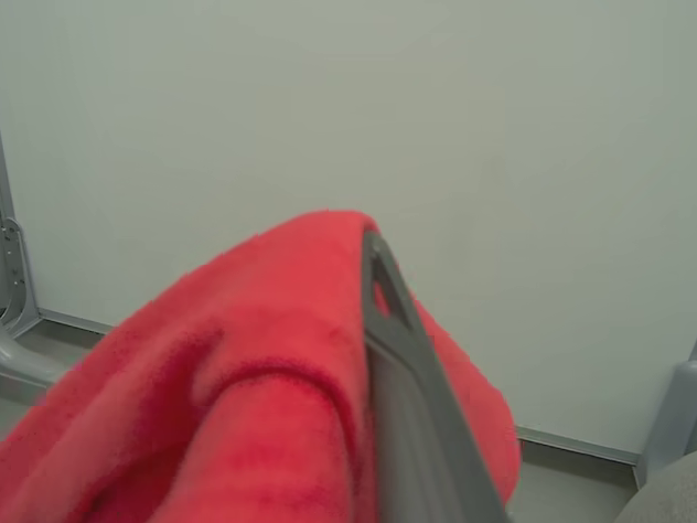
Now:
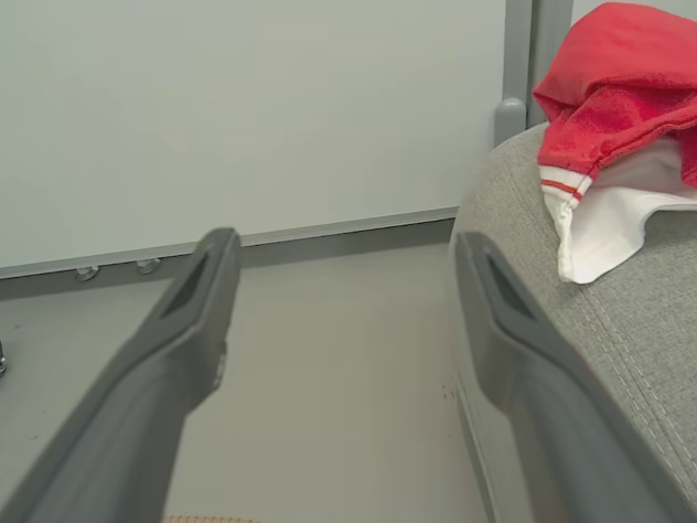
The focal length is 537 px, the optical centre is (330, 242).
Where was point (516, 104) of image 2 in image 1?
out of view
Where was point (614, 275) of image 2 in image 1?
out of view
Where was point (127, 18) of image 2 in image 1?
[344, 169]
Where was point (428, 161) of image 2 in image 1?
[586, 389]
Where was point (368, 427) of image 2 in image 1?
out of view
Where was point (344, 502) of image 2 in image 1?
out of view
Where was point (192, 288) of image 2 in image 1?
on the gripper
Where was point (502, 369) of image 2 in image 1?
on the gripper
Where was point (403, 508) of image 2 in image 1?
out of view
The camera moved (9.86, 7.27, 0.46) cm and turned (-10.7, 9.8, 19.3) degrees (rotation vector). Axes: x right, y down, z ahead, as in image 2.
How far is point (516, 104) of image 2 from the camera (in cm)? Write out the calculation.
In image 1: out of view, so can't triangulate
Depth by eye ≈ 72.2 cm
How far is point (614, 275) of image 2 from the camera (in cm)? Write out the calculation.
In image 1: out of view, so can't triangulate
Depth by eye ≈ 29.4 cm
